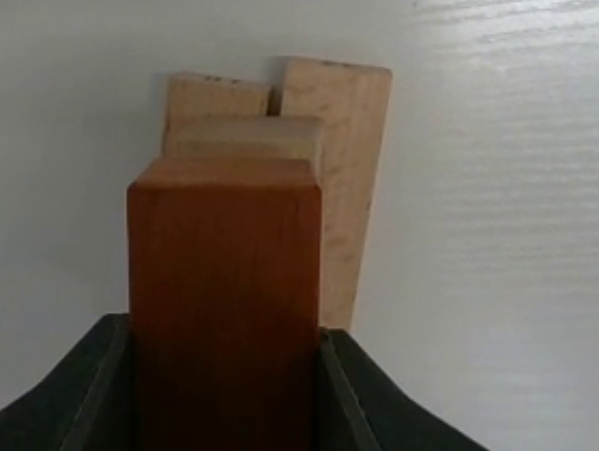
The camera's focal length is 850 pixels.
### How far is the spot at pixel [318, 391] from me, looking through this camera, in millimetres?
129

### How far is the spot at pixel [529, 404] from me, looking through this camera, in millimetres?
230

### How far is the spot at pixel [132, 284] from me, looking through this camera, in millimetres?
127

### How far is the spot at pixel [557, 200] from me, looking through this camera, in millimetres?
215

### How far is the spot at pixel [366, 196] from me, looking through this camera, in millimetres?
205

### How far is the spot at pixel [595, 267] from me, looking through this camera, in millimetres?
219

